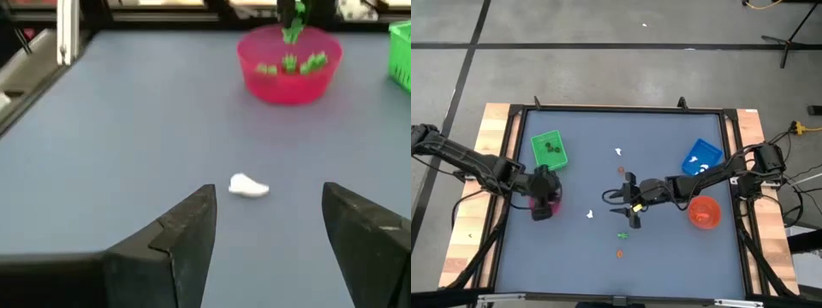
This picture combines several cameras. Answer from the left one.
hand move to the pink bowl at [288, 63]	right by 0.047 m; up by 0.038 m; forward by 0.269 m
